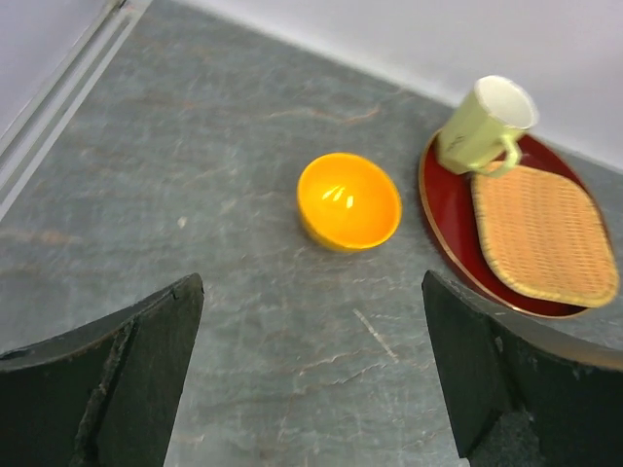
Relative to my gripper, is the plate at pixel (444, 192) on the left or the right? right
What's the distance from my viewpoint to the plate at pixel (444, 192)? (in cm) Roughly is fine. 51
